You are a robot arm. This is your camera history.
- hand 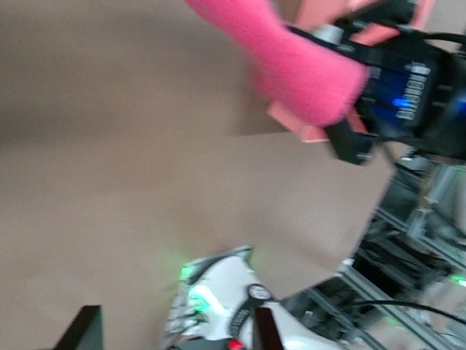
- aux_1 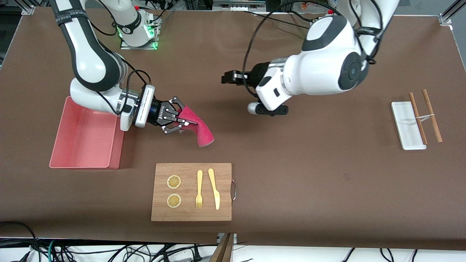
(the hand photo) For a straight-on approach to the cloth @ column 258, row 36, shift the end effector 4.0cm to the right and 12.8cm up.
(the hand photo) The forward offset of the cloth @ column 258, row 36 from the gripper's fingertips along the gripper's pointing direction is 7.4cm.
